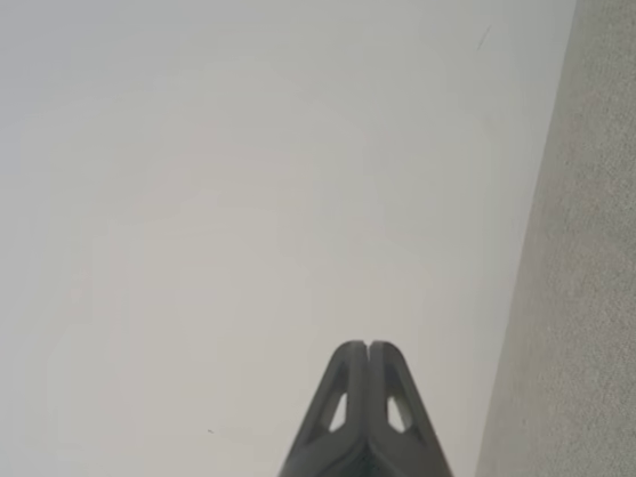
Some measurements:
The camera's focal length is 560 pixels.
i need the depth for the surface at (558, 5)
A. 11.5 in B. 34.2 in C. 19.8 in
C. 19.8 in
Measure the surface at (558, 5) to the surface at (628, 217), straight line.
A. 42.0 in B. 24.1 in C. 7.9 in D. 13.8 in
D. 13.8 in
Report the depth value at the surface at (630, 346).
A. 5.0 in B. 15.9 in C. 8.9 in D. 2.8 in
C. 8.9 in
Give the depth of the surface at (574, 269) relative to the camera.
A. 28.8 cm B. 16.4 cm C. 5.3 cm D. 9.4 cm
A. 28.8 cm
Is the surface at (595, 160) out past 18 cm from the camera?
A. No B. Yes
B. Yes
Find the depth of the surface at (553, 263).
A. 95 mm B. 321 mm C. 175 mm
B. 321 mm
